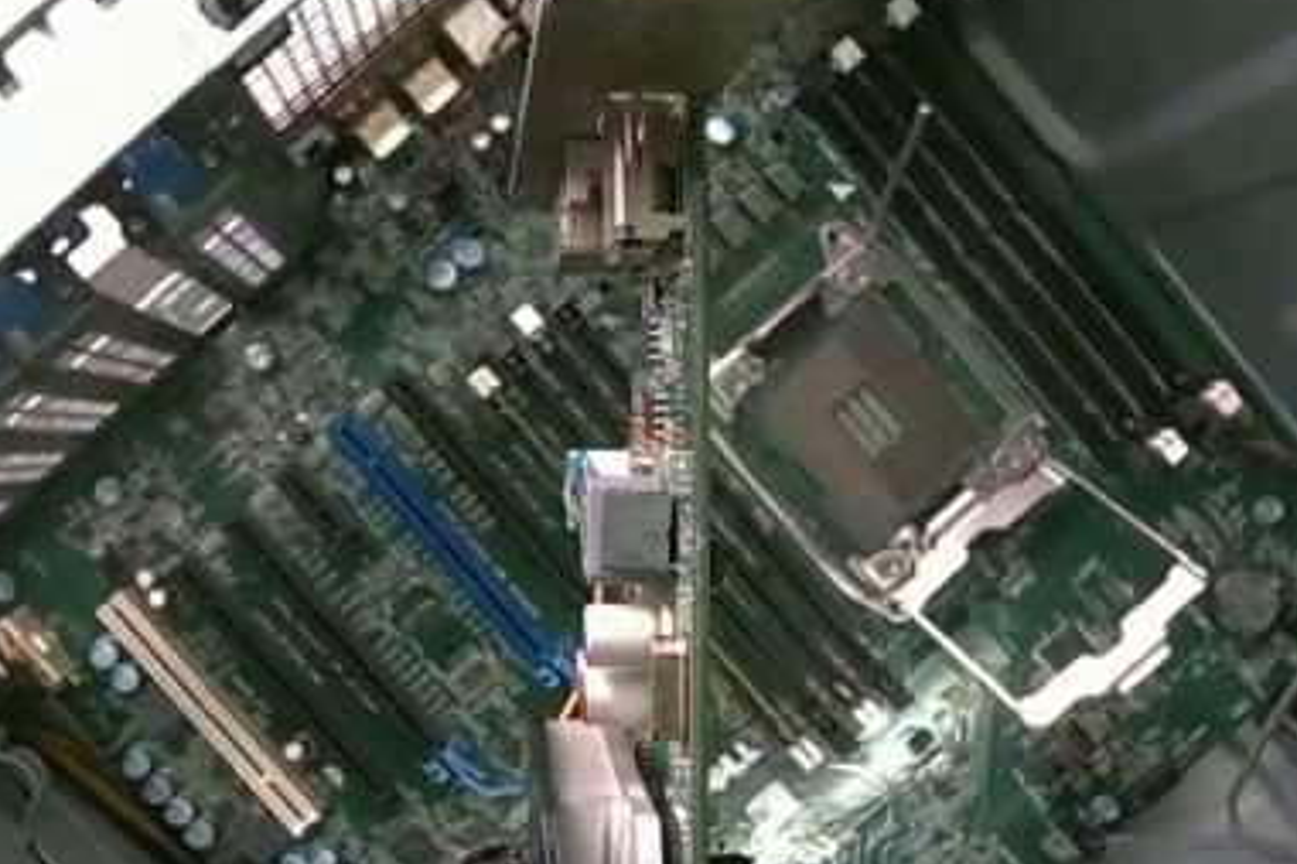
**Find the depth of the green motherboard. Give it in cm. Round it.**
Relative to the camera, the green motherboard sits at a depth of 39 centimetres.

**Is the square CPU socket small enough across to fit a 2.4 centimetres opening? Reply YES or NO.**
NO

